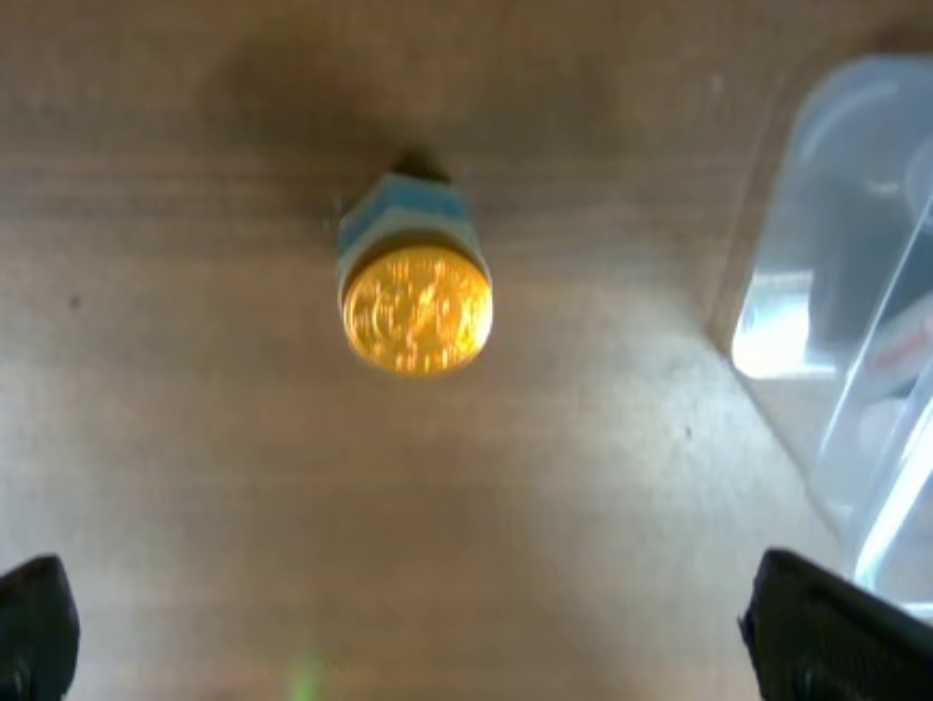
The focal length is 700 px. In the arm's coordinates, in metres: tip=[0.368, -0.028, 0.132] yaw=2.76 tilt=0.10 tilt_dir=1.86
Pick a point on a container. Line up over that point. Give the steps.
Container: pixel (882, 265)
Going straight down, the gripper lands at: (395, 291)
Gap right in the image ~ 0.169 m
Gap up in the image ~ -0.019 m, after correcting for the viewing angle (in raw pixels, the point is above the landing spot)
Image right, in the arm's axes = (cos(yaw), sin(yaw)) = (cos(2.76), sin(2.76)) = (-0.928, 0.372)
Image up, in the arm's axes = (-sin(yaw), cos(yaw)) = (-0.372, -0.928)
Move = gap right * image right + gap up * image up = 0.169 * (-0.928, 0.372) + (-0.019) * (-0.372, -0.928) = (-0.150, 0.081) m
Goal = tip + move = (0.368, -0.028) + (-0.150, 0.081) = (0.218, 0.053) m
Length of the move = sqrt((-0.150)**2 + 0.081**2) = 0.170 m
Lined up to begin with (within 0.02 m)? 0.170 >= 0.02, so no
